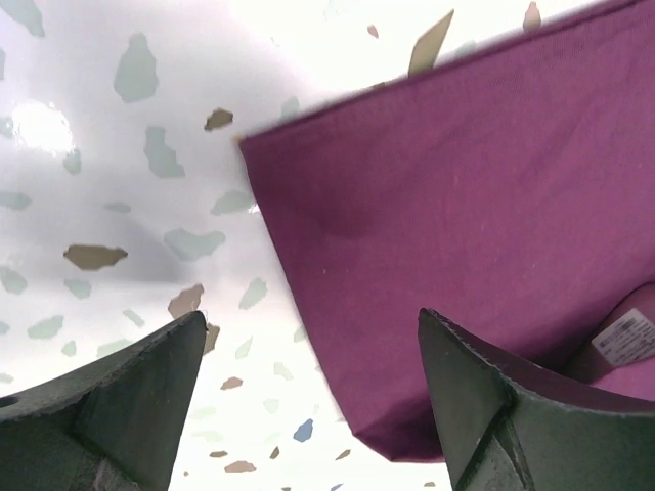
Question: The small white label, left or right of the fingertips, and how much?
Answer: 215 mm to the right

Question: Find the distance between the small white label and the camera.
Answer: approximately 278 mm

